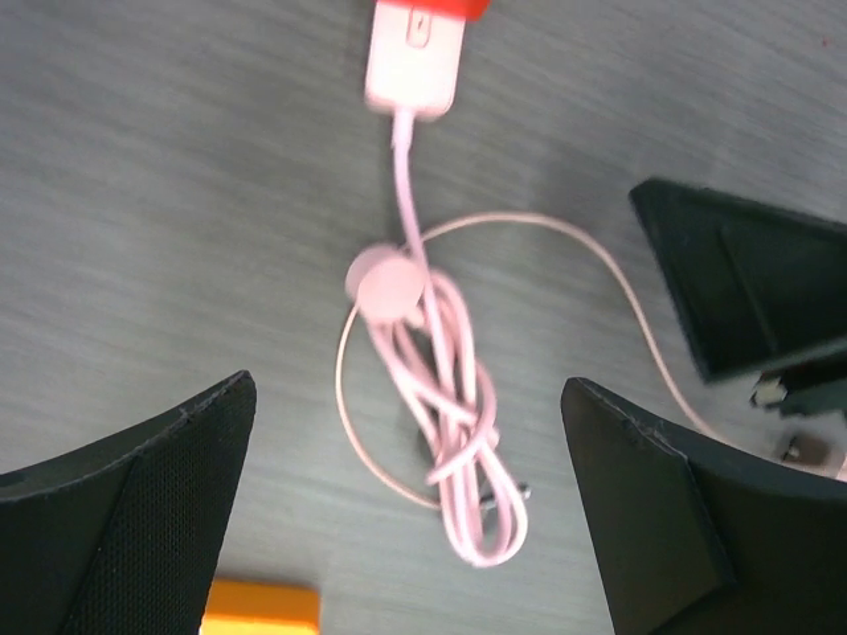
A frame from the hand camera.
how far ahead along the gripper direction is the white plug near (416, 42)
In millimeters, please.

roughly 179 mm

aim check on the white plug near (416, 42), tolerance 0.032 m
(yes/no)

yes

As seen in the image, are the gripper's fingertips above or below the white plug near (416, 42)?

below

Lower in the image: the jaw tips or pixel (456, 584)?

pixel (456, 584)

